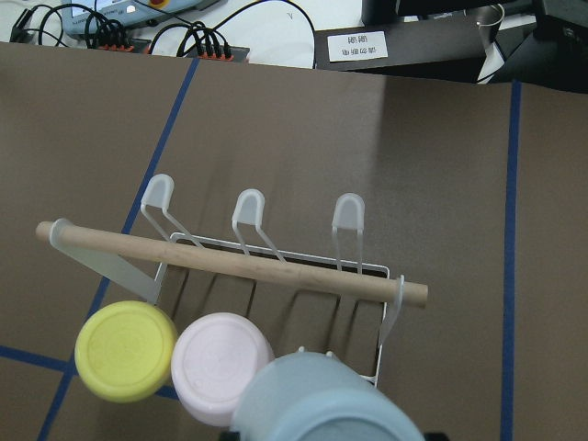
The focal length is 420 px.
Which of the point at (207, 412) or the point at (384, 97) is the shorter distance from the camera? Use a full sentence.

From the camera's viewpoint, the closer of the point at (207, 412) and the point at (384, 97) is the point at (207, 412).

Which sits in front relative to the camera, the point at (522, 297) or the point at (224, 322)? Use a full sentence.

Out of the point at (522, 297) and the point at (224, 322), closest to the camera is the point at (224, 322).

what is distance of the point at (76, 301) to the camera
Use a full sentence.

In this image, the depth of the point at (76, 301) is roughly 440 millimetres.

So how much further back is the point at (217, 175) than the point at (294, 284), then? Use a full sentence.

Along the viewing axis, the point at (217, 175) lies beyond the point at (294, 284) by 241 millimetres.

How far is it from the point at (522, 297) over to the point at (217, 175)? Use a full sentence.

The actual distance between the point at (522, 297) and the point at (217, 175) is close to 338 millimetres.

